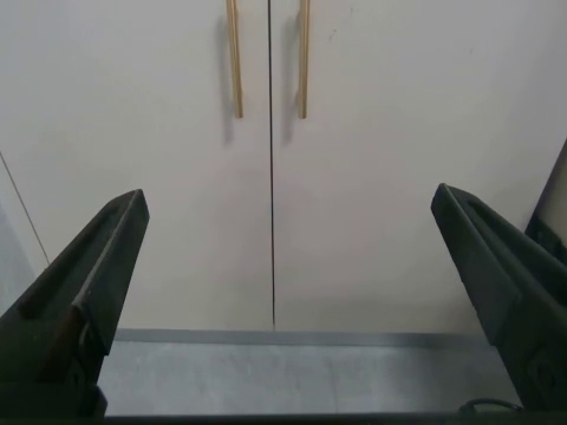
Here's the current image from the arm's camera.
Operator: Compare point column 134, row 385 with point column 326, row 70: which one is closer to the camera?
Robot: Point column 326, row 70
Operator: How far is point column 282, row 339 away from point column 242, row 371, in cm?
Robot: 11.6 cm
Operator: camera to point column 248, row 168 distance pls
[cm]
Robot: 56.0 cm
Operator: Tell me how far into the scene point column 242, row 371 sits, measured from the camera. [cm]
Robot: 84.5 cm
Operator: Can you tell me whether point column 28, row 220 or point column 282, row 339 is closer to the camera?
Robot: Point column 28, row 220
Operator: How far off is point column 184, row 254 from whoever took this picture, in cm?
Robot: 65.7 cm
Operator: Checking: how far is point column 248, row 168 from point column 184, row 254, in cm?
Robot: 20.6 cm
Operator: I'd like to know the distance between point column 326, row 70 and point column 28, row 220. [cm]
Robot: 52.0 cm
